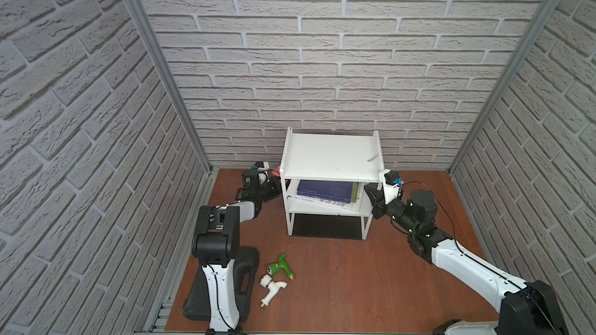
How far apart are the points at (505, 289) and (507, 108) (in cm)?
74.4
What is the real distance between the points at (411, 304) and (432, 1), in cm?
93.3
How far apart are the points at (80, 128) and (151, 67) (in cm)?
37.7
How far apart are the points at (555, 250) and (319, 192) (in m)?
0.697
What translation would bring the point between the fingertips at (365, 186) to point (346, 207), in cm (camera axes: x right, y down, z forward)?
-5.4, 6.7, 6.1
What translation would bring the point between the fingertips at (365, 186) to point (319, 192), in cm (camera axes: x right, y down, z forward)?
-14.2, 1.6, 7.3
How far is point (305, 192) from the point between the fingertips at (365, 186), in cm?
20.4
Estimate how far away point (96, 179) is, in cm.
63.1
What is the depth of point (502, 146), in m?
0.934
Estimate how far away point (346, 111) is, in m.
1.028
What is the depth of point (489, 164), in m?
1.005
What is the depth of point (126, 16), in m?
0.736
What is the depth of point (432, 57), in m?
0.873
